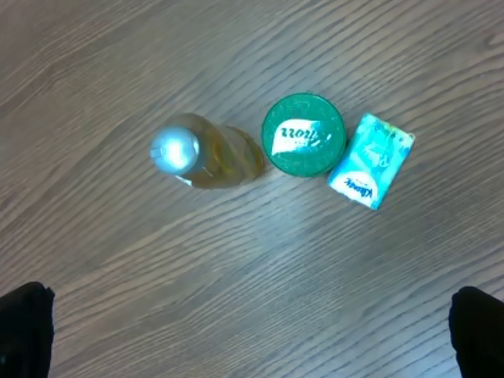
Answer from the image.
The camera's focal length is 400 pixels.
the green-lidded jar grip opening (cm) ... 6
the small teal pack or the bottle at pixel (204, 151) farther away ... small teal pack
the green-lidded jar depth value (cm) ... 30
